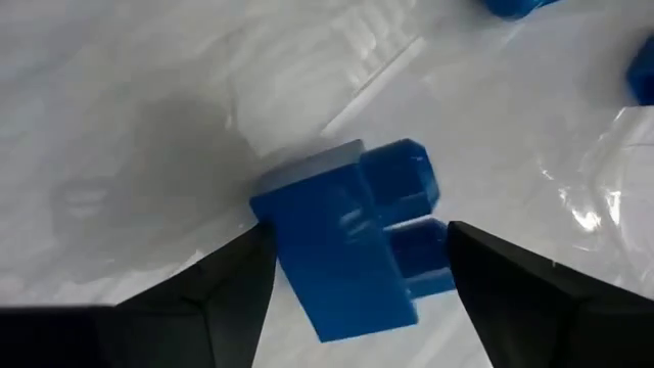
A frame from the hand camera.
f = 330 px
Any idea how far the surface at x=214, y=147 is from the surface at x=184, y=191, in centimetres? Approx. 2.0 centimetres
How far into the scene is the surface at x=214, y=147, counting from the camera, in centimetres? Approx. 12.9 centimetres
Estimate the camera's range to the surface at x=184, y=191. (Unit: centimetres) Approx. 12.7 centimetres
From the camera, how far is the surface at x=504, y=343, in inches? Approx. 3.0 inches
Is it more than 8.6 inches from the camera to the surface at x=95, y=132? Nope
